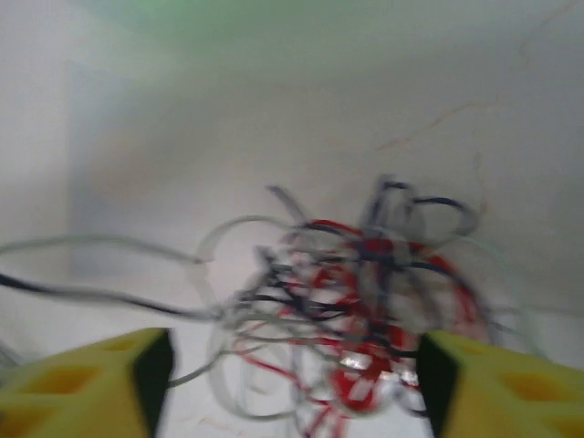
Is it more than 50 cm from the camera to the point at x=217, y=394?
no
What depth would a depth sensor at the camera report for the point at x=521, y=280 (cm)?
Estimated at 11.1 cm.
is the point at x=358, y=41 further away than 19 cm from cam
no
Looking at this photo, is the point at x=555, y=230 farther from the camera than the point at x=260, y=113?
no
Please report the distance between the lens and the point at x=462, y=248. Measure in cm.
I'd say 12.1 cm.
